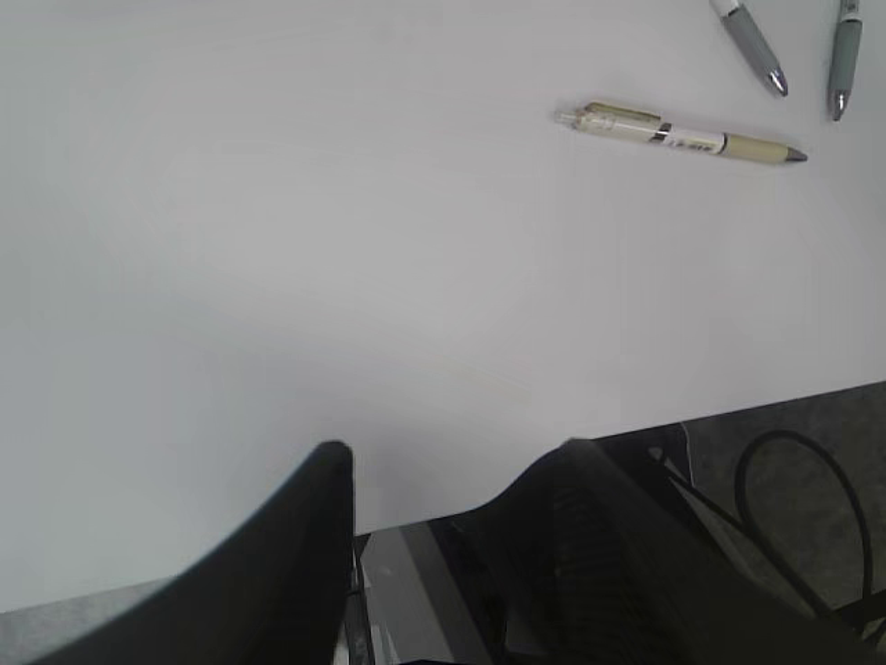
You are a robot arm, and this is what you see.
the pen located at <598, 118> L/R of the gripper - right
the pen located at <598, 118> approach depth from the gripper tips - 27 centimeters
